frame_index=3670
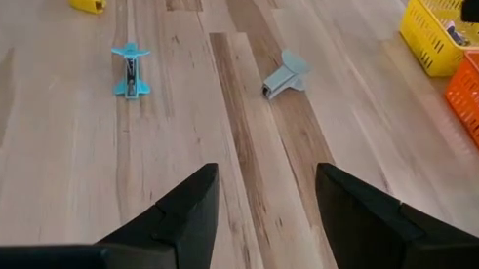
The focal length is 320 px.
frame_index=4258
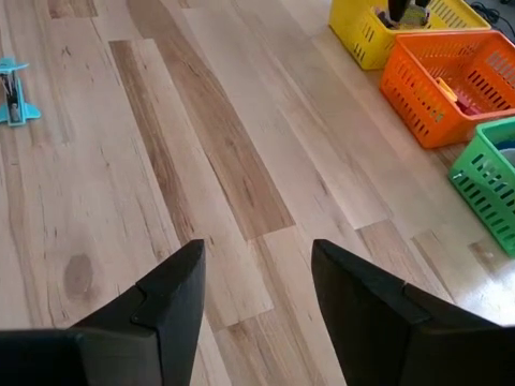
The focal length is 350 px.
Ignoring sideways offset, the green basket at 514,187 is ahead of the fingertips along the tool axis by 6.0 inches.
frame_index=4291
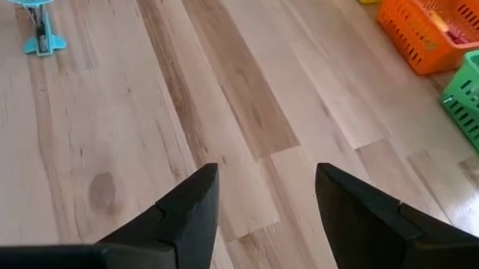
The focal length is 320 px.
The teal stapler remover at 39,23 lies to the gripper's left.
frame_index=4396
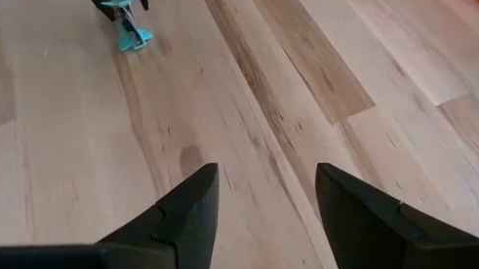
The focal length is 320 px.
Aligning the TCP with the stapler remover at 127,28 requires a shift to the left.
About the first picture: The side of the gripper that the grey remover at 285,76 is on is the right.
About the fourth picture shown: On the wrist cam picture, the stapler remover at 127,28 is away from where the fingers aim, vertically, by 1.3 inches up.
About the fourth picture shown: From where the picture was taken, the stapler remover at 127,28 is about 11.1 inches away.
